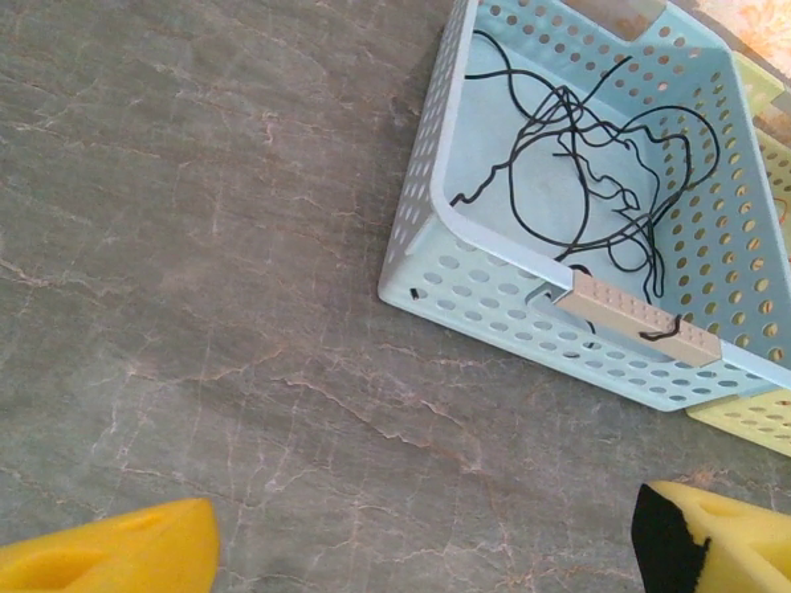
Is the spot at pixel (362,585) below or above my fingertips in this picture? below
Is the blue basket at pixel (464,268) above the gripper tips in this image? yes
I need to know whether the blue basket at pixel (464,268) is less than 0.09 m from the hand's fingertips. no
